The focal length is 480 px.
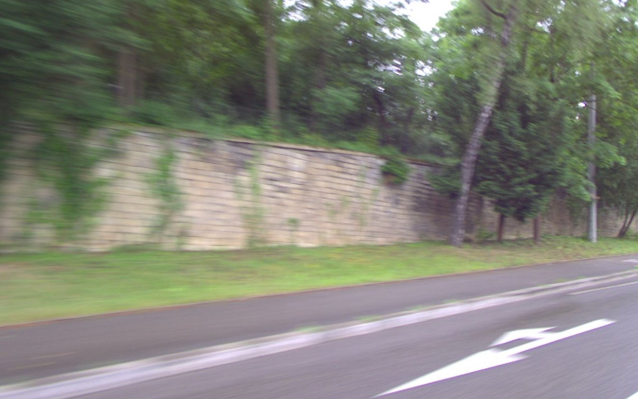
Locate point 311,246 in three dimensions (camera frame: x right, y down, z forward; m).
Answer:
(-0.23, 1.42, 15.17)

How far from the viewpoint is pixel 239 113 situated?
16764mm

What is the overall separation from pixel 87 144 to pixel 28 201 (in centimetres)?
173

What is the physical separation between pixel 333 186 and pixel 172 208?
17.7 feet

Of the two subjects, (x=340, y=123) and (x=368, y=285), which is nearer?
(x=368, y=285)

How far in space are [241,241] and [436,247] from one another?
6.80 metres

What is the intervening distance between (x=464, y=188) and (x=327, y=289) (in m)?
9.57

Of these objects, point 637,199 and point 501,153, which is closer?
point 501,153

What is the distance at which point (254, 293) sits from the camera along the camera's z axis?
332 inches

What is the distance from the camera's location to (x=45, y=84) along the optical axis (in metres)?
8.35

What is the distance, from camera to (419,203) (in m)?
18.4

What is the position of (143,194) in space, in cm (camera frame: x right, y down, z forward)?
(-429, -9, 1215)

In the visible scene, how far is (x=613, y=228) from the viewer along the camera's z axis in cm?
3070

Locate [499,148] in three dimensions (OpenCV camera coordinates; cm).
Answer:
(603, -163, 1564)

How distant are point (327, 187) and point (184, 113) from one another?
4.85 m

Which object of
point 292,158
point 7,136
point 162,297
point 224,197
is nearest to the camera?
point 162,297

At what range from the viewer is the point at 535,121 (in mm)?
15610

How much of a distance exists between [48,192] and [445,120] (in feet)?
39.6

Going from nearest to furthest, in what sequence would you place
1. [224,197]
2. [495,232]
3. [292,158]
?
[224,197], [292,158], [495,232]

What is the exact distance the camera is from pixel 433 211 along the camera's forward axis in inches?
749

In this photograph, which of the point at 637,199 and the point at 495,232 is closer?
the point at 495,232

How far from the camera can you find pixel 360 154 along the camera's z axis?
54.4 ft

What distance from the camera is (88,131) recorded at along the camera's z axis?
37.4 feet
